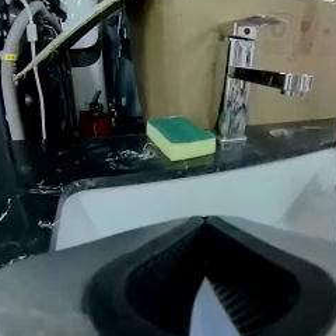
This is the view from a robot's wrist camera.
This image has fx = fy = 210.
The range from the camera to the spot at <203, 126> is 13.6 inches.
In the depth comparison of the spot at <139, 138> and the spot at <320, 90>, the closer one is the spot at <139, 138>.
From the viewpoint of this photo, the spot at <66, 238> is 7.1 inches away.
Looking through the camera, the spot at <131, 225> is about 10.1 inches away.
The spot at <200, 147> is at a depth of 10.0 inches.
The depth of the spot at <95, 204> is 9.3 inches.
